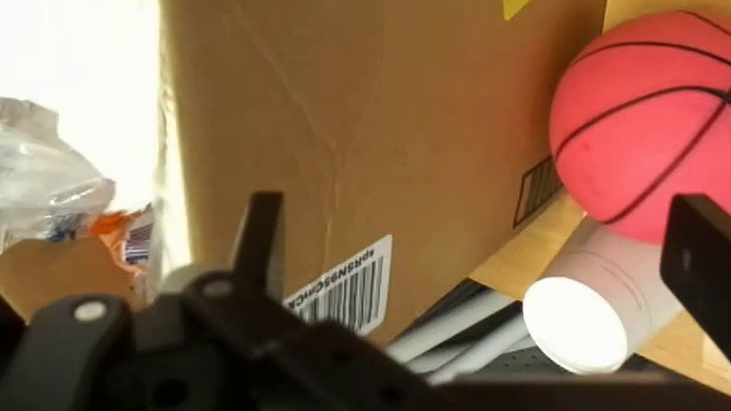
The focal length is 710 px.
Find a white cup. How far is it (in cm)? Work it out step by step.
Location: (607, 299)
Endpoints: (549, 357), (653, 245)
Apparent size = sqrt((653 - 549)^2 + (357 - 245)^2) = 153 px
Real size ≈ 8.5 cm
Depth = focal length * real size / apparent size = 710 * 8.5 / 153 = 39.4 cm
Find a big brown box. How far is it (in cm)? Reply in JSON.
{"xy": [339, 8], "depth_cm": 25.7}
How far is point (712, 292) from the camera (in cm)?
14.2
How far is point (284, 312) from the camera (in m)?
0.11
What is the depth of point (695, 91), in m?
0.33
